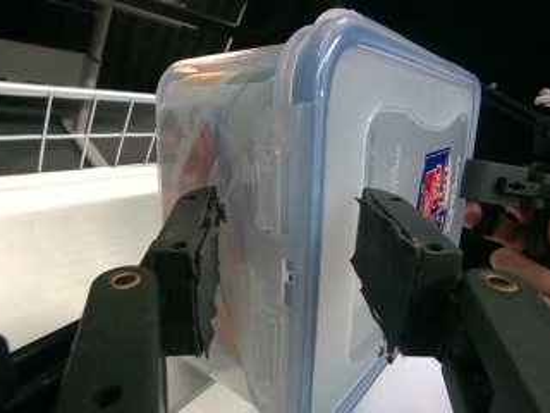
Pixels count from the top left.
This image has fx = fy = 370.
Operator: Pick the farther one: the spot at (378, 36) or the spot at (141, 314).
Robot: the spot at (378, 36)
Operator: Report the depth value at the spot at (540, 224). Measure in cm.
Robot: 26.1 cm
Operator: how about the spot at (250, 376), is it farther than 7.6 cm from the camera
Reply YES or NO.
Robot: YES
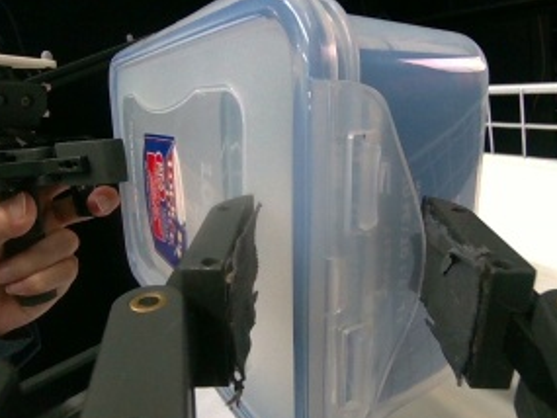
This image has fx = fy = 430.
Operator: Pick the farther one: the spot at (131, 186) or the spot at (212, 129).
Robot: the spot at (131, 186)
Operator: Report the depth value at the spot at (61, 290). Measure in cm.
Robot: 29.4 cm
Operator: how about the spot at (0, 295), is it farther than 40 cm from the camera
Reply YES or NO.
Robot: NO
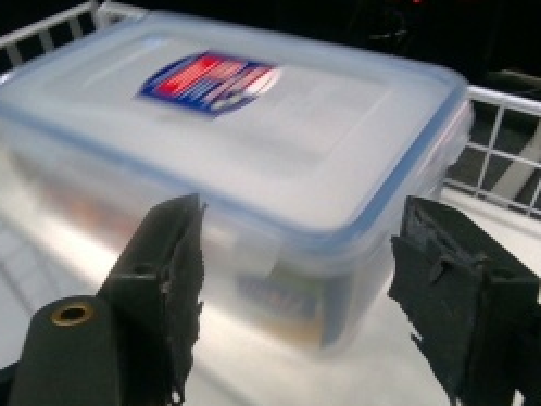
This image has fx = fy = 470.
Operator: Report the depth value at the spot at (472, 55). Measure in cm.
Robot: 160.3 cm
Operator: how about the spot at (481, 9), is it farther than 330 cm from the camera
Reply YES or NO.
Robot: NO
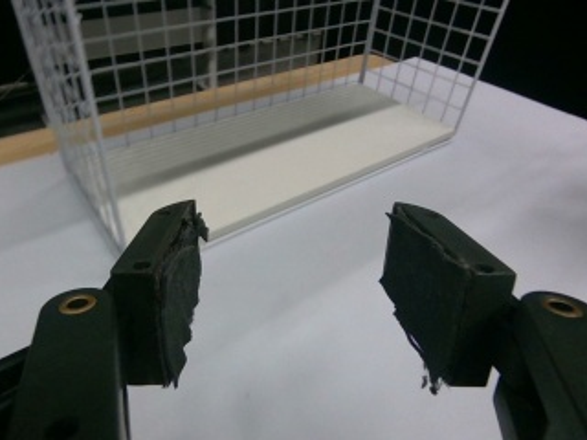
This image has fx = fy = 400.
Operator: Report the depth value at the spot at (576, 268). Measure in cm.
Robot: 34.5 cm
Operator: how about the spot at (292, 228), is it farther than 20 cm from the camera
Reply YES or NO.
Robot: YES
